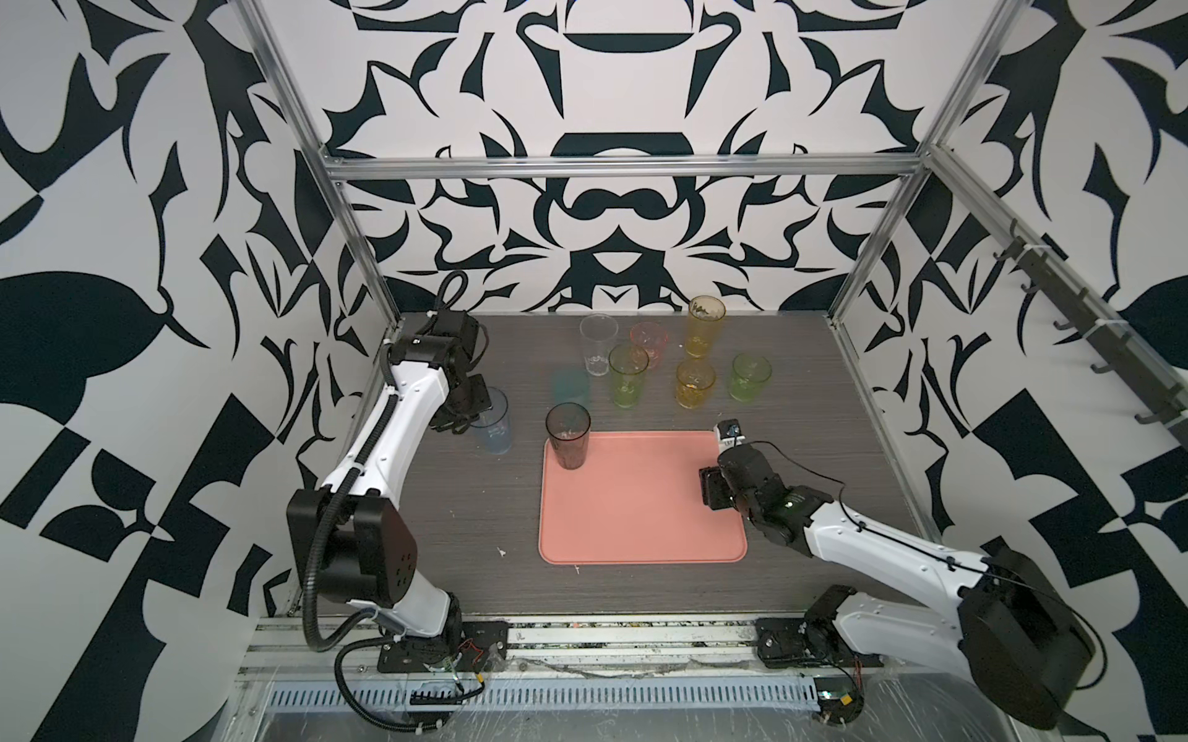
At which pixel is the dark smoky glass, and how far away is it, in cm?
(568, 425), 87.6 cm
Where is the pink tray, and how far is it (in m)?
(635, 498), 0.936 m
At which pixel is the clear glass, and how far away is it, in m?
(598, 341), 1.045 m
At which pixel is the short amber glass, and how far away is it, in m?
(692, 374), 1.012 m
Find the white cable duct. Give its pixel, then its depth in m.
(658, 695), 0.717 m
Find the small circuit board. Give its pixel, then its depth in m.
(838, 700), 0.717 m
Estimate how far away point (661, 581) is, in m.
0.830
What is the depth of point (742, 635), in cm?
77.2
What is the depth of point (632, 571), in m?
0.837
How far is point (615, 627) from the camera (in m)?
0.789
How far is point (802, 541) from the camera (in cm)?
60.2
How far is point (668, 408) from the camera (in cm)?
107.2
